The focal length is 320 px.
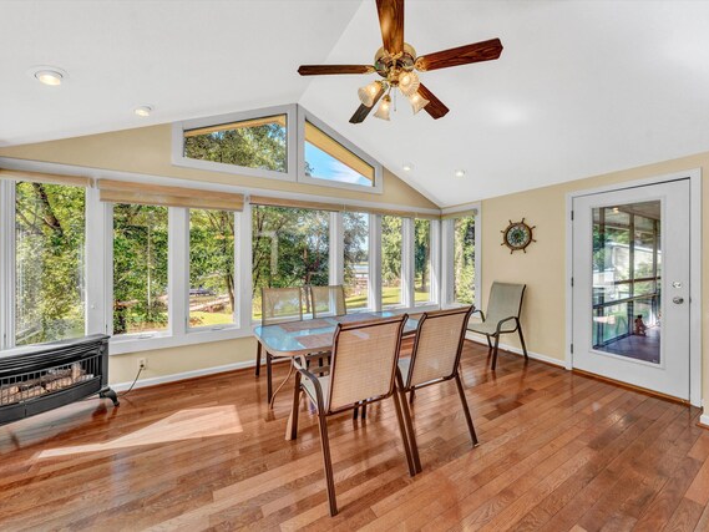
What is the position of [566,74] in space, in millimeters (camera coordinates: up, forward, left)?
(1444, 2345, -1596)

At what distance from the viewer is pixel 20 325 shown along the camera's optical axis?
8.80ft

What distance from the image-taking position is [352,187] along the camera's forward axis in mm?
4301

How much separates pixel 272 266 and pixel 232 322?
0.78 metres

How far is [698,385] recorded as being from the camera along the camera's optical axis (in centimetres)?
261

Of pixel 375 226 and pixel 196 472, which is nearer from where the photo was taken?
pixel 196 472

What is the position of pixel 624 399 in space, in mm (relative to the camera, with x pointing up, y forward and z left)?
(-1196, 2792, -2430)

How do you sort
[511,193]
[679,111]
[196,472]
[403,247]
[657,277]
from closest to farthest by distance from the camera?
[196,472] → [679,111] → [657,277] → [511,193] → [403,247]

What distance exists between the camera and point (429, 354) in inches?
79.3

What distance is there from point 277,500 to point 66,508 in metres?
1.05

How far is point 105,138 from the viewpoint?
2939 mm

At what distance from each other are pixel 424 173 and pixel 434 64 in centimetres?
269

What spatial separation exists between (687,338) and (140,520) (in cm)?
415

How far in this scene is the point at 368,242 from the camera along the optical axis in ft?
15.0

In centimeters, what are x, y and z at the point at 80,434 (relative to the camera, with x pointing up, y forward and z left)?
(-121, 230, 197)

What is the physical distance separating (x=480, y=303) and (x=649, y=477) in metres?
2.94

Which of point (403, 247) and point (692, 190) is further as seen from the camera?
point (403, 247)

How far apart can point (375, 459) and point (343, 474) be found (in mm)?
240

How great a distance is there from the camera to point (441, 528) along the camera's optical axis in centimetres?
147

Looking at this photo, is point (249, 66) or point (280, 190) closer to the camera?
point (249, 66)

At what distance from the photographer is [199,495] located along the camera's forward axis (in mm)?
1698

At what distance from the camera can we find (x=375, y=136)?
3.96m

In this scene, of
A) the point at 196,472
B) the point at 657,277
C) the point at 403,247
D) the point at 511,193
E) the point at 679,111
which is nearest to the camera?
the point at 196,472
